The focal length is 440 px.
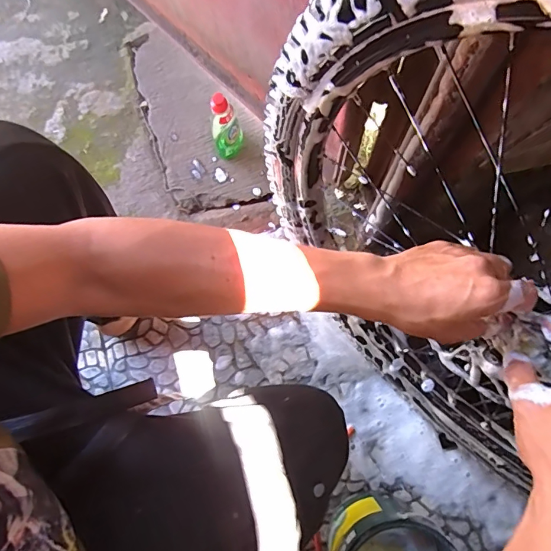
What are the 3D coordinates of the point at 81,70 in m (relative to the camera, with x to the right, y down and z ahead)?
(-0.431, -0.455, 0.970)

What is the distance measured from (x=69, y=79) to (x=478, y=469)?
1131 millimetres

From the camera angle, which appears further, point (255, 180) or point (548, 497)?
point (255, 180)

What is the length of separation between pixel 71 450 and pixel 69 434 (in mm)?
16

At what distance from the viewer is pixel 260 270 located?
0.36 m

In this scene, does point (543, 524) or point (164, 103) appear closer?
point (543, 524)

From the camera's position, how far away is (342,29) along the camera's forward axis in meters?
0.34

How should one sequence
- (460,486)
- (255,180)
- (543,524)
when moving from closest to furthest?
1. (543,524)
2. (460,486)
3. (255,180)

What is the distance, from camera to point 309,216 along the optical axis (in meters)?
0.63

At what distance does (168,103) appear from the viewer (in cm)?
94.1

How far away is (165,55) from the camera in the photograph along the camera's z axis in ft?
3.12

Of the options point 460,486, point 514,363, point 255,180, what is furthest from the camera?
point 255,180

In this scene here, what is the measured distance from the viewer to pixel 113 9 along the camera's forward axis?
3.286 feet

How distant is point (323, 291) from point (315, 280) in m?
0.01

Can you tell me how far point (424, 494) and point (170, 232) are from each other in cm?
68.1

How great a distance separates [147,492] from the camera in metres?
0.44

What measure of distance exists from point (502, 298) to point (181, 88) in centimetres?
83.4

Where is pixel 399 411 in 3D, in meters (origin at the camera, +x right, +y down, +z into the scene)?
(0.221, 0.242, 0.778)

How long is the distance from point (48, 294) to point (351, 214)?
67.7 cm

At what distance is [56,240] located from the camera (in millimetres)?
298

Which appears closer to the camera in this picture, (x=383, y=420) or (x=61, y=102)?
(x=383, y=420)

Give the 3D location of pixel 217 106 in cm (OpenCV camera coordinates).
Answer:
(-10.2, -29.9, 77.6)

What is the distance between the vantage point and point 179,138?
3.036 ft
